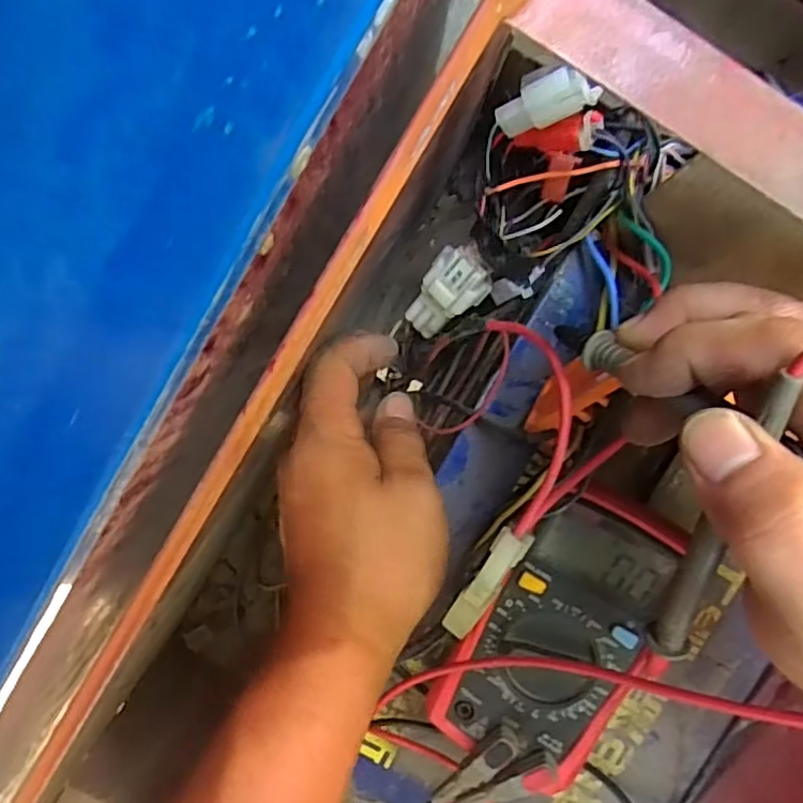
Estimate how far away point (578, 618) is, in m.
0.28
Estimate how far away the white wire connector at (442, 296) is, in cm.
31.5
